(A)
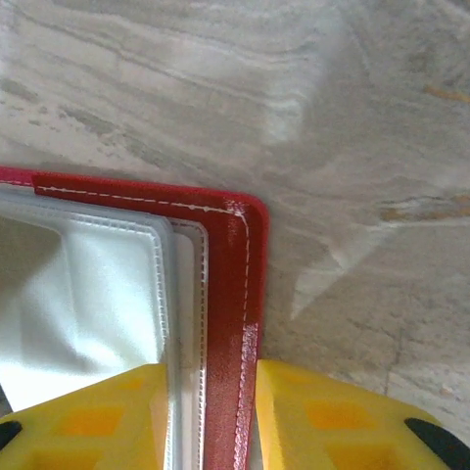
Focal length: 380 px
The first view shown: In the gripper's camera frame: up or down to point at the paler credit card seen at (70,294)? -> up
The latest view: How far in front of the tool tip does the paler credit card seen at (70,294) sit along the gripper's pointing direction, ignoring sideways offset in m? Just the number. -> 0.012
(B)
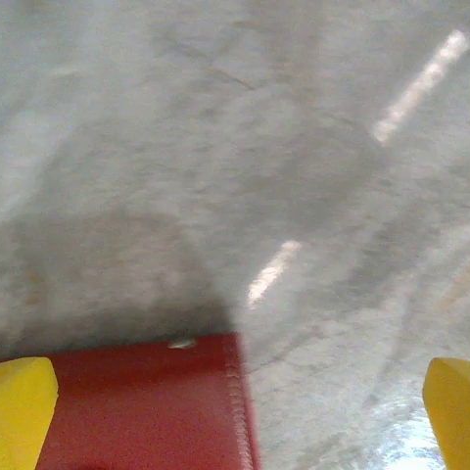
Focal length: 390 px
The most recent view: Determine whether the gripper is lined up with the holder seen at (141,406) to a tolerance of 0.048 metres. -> yes
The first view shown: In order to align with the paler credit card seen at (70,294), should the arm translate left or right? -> left
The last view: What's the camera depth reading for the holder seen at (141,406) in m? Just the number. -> 0.105
